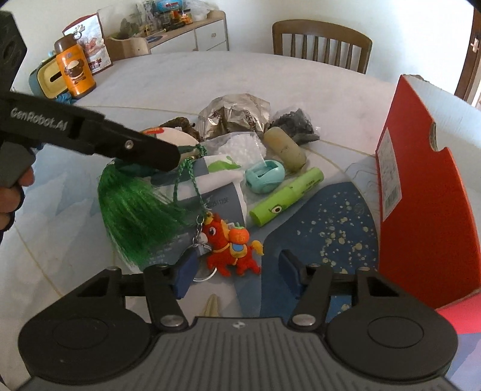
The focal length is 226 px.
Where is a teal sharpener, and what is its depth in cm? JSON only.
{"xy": [264, 177], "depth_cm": 19.9}
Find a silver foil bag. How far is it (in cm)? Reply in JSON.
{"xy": [238, 117], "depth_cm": 23.1}
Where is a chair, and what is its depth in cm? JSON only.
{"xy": [323, 29], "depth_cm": 72.2}
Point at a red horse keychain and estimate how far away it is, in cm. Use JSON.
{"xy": [232, 250], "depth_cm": 15.7}
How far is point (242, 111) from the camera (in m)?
0.231
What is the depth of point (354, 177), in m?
0.217
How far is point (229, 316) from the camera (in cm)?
15.0
